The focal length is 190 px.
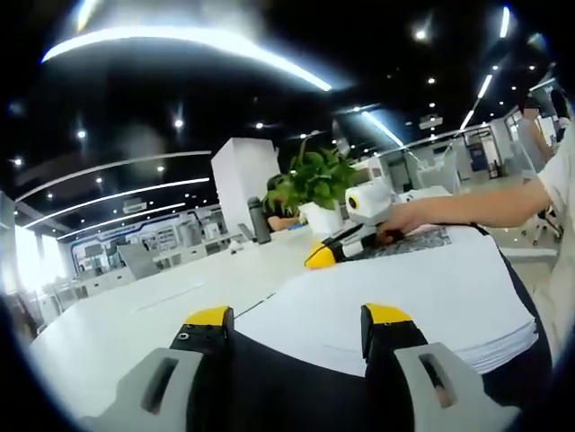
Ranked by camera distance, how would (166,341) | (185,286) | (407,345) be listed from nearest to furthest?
(407,345) → (166,341) → (185,286)

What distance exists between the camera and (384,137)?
4.77 meters

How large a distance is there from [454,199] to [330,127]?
4.84 meters

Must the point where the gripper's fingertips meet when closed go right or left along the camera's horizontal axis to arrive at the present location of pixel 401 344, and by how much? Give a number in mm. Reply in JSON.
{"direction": "right", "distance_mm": 51}

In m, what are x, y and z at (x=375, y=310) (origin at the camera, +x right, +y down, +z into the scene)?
(0.047, 0.053, 0.097)

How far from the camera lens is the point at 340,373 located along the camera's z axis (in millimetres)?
99

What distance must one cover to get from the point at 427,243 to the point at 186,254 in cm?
291.3

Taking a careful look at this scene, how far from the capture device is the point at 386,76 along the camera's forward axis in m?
2.67

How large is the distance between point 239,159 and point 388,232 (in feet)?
11.83

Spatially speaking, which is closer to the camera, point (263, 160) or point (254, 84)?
point (254, 84)

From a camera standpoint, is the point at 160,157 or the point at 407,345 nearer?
the point at 407,345

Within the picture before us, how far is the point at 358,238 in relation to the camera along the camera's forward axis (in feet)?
1.02

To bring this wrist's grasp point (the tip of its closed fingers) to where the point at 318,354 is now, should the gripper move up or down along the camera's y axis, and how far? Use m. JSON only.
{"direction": "down", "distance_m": 0.058}

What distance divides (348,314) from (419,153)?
596.8 centimetres

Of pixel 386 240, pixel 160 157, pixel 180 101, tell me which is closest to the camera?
pixel 386 240

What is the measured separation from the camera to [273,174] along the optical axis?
13.125 ft

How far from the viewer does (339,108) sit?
3767 millimetres

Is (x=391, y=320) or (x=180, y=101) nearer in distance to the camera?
(x=391, y=320)

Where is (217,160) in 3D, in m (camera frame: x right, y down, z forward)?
(-1.735, -1.346, 3.898)

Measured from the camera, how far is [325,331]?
15.5cm

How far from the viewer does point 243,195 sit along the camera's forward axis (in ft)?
11.36

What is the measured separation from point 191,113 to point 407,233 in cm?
365.3

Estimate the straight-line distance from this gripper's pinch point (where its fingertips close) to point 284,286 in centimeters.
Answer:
18.9

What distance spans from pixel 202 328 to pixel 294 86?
12.323 ft

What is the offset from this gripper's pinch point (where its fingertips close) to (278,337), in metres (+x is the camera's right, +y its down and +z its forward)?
(-0.014, 0.066, 0.040)

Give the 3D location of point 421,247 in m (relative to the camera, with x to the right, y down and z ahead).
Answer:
(0.204, 0.044, 0.256)

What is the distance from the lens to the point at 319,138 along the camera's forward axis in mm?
4586
